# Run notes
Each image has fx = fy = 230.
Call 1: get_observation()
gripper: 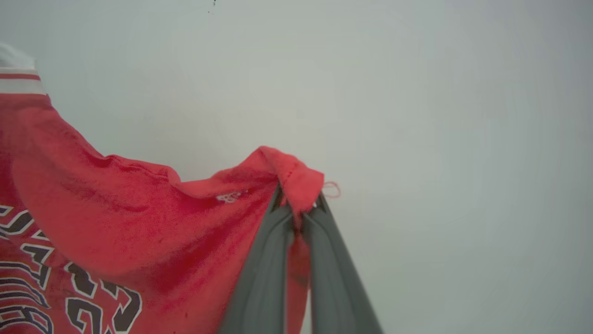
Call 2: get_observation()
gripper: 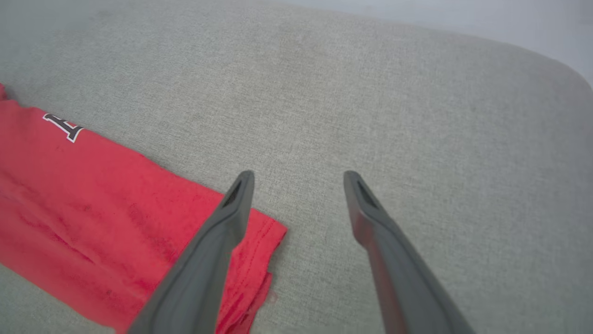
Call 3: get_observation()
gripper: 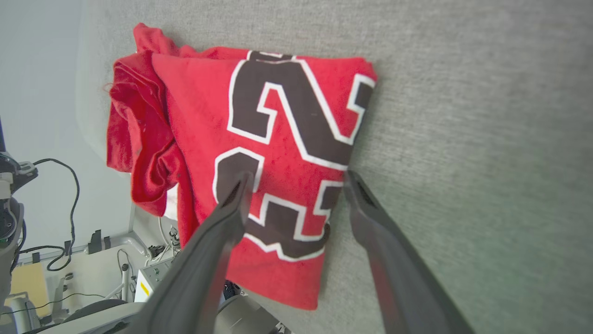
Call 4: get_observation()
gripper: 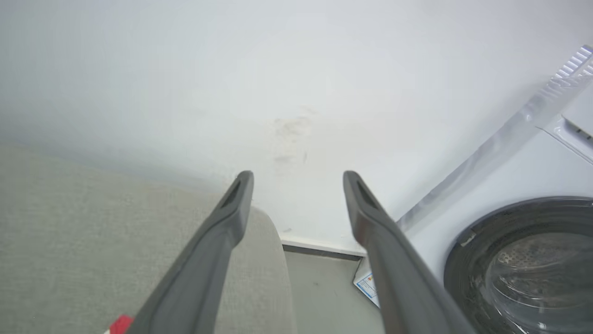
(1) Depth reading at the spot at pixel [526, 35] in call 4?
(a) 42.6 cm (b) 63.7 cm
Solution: (a) 42.6 cm
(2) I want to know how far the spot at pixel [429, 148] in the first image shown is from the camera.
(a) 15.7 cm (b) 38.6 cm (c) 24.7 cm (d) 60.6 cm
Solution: (b) 38.6 cm
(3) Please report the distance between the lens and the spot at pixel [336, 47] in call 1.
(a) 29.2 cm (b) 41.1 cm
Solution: (b) 41.1 cm
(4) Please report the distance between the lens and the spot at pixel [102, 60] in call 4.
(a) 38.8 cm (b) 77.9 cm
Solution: (a) 38.8 cm
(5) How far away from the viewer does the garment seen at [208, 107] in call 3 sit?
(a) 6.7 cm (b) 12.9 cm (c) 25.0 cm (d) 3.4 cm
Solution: (b) 12.9 cm
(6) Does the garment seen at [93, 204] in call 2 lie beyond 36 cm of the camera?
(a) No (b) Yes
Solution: (a) No
